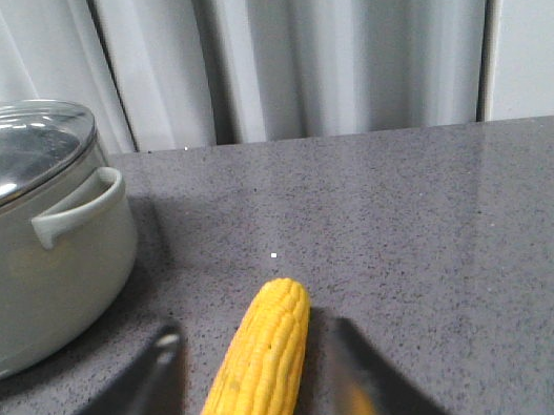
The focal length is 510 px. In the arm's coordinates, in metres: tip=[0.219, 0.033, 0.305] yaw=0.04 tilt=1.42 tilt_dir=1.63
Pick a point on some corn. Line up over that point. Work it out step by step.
Corn: at (257, 389)
Going straight down, the gripper lands: below the picture
Offset right in the picture: about -0.017 m
Offset up in the picture: about 0.115 m
Picture right, in the arm's axes = (cos(yaw), sin(yaw)) = (cos(0.04), sin(0.04)) = (0.999, 0.040)
Picture up, in the arm's axes = (-sin(yaw), cos(yaw)) = (-0.040, 0.999)
Move = offset right * picture right + offset up * picture up = -0.017 * (0.999, 0.040) + 0.115 * (-0.040, 0.999) = (-0.022, 0.114) m
Target = tip + move = (0.219, 0.033) + (-0.022, 0.114) = (0.197, 0.147) m
Length of the move = sqrt((-0.022)^2 + 0.114^2) = 0.116 m
Lined up to begin with (within 0.02 m)? 0.116 >= 0.02, so no
